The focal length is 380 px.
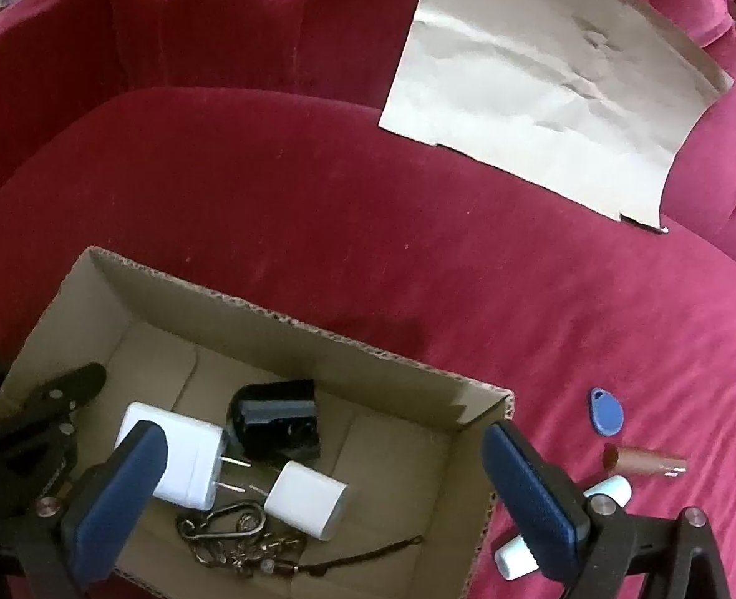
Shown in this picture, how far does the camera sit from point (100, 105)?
1.232ft

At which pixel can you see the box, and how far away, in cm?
[466,554], 11.3 cm

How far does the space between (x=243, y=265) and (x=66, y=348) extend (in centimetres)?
12.4

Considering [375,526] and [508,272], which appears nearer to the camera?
[375,526]

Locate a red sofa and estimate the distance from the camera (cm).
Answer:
(335,229), 26.2 cm

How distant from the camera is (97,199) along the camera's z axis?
0.859ft

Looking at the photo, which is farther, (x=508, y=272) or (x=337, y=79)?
(x=337, y=79)

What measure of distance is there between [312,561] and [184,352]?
135mm

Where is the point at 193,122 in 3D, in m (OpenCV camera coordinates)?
(-0.169, -0.179, 0.326)

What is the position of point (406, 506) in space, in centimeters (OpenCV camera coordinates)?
(2.1, 10.3, 17.2)

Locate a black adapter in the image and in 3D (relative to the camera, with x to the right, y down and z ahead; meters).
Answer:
[279,423], at (-0.037, 0.053, 0.155)

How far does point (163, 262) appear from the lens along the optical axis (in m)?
0.23

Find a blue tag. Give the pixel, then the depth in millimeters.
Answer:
[607, 411], 206 millimeters

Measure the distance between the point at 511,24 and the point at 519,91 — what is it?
0.07 m

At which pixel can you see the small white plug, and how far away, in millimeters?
(310, 501), 144 millimeters

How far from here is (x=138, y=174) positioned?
0.28m

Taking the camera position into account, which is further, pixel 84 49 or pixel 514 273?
pixel 84 49

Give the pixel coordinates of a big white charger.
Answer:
(176, 457)

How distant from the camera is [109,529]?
0.199ft

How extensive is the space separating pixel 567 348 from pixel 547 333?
0.02 metres

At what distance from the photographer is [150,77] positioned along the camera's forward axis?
15.41 inches

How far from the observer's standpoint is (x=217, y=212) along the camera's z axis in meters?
0.26

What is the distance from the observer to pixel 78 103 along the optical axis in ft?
1.11
